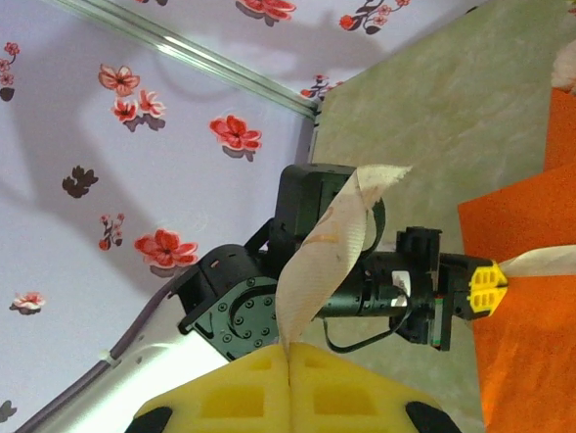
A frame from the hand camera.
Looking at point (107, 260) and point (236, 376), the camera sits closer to point (236, 376).
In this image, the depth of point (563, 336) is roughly 317 millimetres.
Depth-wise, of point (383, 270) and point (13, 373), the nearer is point (383, 270).
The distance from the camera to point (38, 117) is 617 millimetres.
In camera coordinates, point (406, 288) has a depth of 302 millimetres.
